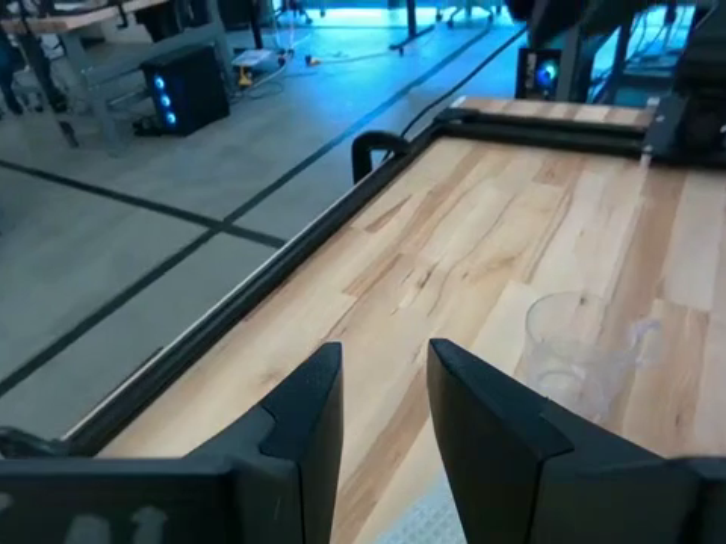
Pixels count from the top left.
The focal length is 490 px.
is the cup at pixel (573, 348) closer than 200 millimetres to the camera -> Nope
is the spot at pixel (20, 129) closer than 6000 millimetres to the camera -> Yep
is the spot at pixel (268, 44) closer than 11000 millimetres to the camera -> Yep
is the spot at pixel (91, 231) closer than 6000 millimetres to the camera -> Yep
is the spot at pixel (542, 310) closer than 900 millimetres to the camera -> Yep
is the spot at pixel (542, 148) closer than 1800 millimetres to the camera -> Yep
